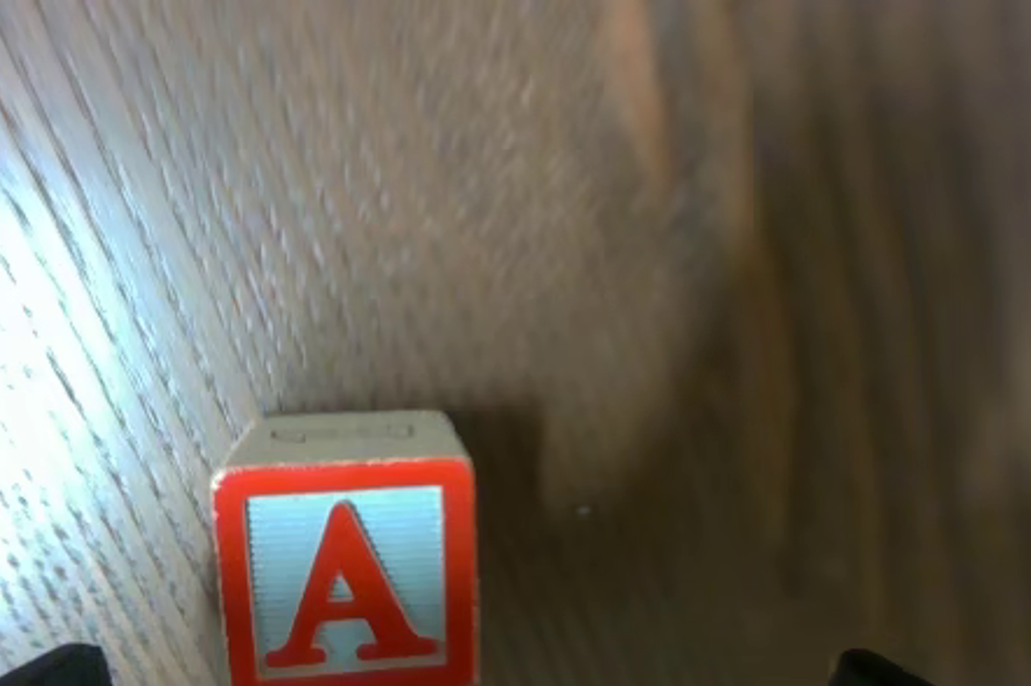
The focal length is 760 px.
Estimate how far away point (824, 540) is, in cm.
13.0
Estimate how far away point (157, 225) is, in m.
0.105
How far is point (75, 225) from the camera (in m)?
0.104
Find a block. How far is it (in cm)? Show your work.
Pixel: (344, 488)
Opposite edges: (219, 565), (475, 547)
Size in pixels = sqrt((475 - 219)**2 + (565 - 547)**2) = 257 px
True size ~ 2.9 cm
Depth = focal length * true size / size in pixels = 760 * 2.9 / 257 = 8.6 cm
